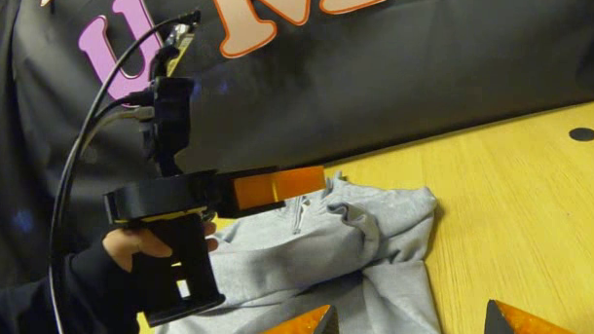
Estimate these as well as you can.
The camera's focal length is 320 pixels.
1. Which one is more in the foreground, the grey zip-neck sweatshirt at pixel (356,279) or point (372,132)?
The grey zip-neck sweatshirt at pixel (356,279) is closer to the camera.
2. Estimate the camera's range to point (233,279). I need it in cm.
It's 41.3 centimetres away.
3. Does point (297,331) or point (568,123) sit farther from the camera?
Point (568,123).
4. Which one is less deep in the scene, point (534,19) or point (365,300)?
It's point (365,300).
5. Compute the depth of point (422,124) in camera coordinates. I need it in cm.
Roughly 61.7 centimetres.
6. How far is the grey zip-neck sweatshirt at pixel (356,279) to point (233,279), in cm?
That's roughly 17.7 centimetres.
